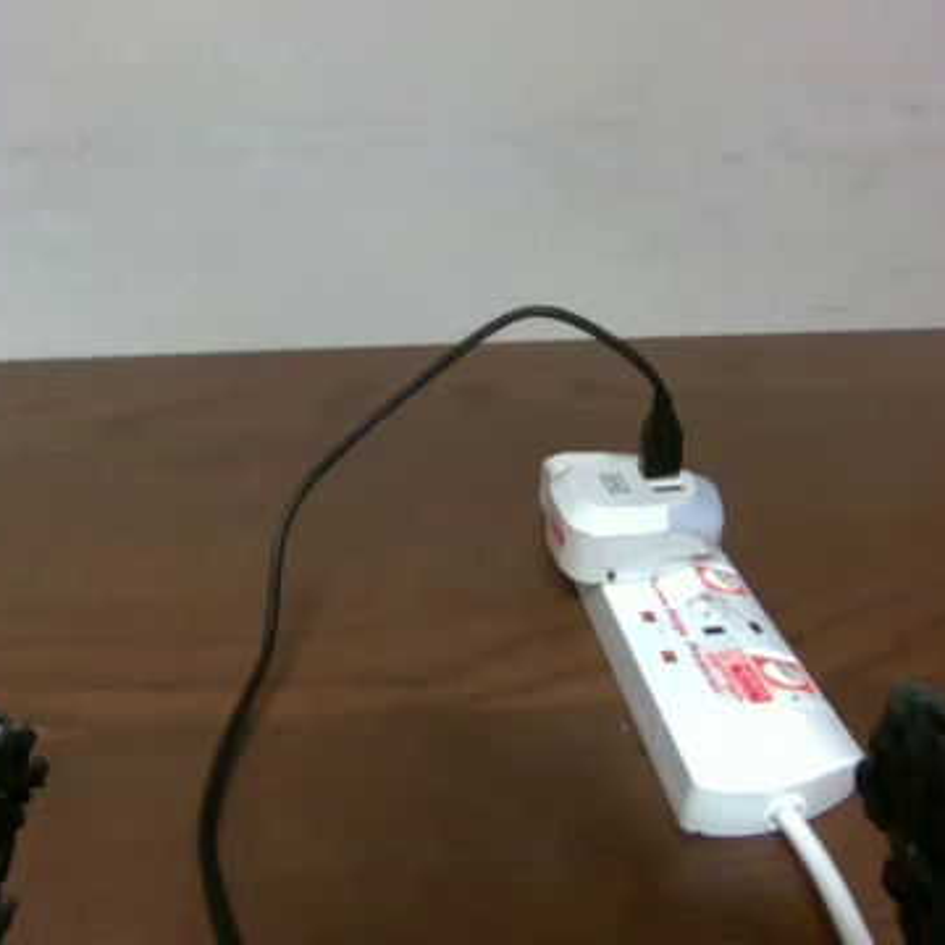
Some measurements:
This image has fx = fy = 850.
depth from camera for the power strip @ (752, 746)
[centimeters]
27.8 cm.
is the power strip @ (752, 746) thinner than 5 cm across
(yes/no)
No.
